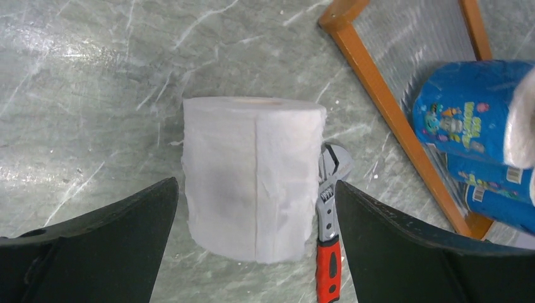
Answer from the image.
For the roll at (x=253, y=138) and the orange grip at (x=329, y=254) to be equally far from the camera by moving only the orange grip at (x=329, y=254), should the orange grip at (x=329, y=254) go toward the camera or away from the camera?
toward the camera

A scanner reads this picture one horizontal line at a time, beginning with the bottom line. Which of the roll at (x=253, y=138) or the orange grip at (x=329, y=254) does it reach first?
the orange grip

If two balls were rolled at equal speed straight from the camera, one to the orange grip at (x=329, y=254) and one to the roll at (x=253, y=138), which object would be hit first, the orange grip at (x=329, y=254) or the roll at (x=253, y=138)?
the roll

